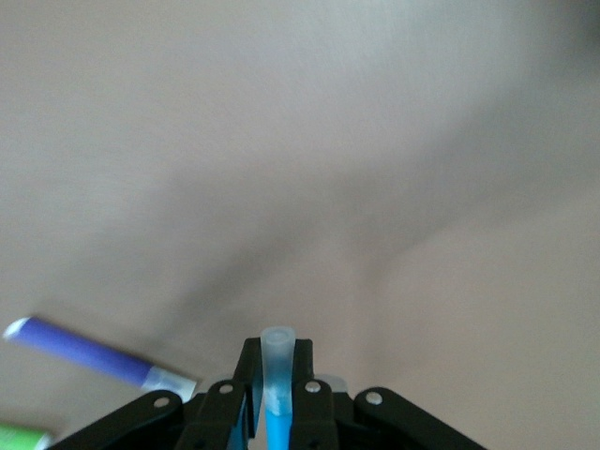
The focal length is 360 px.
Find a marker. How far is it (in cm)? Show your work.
Pixel: (30, 332)
Edges: (96, 369), (104, 346)
Apparent span = √((104 − 96)² + (369 − 346)²) = 24 px
Actual span ≈ 1.7 cm
Depth = focal length × actual span / apparent span = 360 × 1.7 / 24 = 25.5 cm
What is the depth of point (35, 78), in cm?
20.2
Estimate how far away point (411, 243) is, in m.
0.23
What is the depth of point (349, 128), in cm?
21.1
